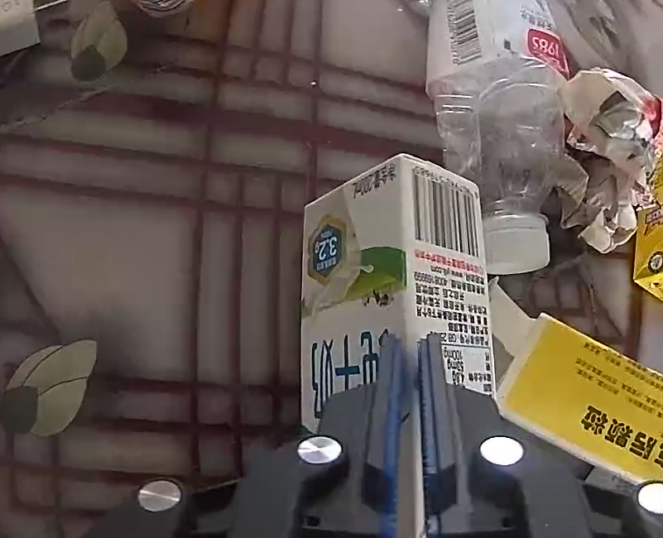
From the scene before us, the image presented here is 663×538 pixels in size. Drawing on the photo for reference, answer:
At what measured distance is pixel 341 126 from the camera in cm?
20.9

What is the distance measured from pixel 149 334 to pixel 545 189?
166 millimetres

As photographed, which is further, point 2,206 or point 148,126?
point 148,126

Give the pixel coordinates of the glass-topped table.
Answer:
(121, 200)

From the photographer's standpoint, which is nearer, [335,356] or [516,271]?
[335,356]

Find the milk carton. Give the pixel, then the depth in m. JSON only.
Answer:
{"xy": [398, 266], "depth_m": 0.130}

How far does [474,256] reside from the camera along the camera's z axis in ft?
0.467

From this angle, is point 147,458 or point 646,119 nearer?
point 147,458

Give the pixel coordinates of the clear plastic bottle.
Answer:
[489,68]

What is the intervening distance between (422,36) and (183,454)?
222 millimetres

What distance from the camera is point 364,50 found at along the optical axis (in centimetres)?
22.6

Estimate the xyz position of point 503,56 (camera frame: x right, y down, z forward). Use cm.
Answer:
(7.0, -8.8, 19.0)

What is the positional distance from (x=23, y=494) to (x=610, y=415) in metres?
0.192

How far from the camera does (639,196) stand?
0.195 meters

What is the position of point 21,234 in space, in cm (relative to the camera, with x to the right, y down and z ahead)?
(-10.9, -0.9, 15.4)

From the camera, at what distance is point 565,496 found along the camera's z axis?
0.215 ft

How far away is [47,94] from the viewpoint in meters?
0.168

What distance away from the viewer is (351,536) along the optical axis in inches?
2.73

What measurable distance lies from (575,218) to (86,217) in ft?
0.646

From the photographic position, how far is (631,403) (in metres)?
0.142
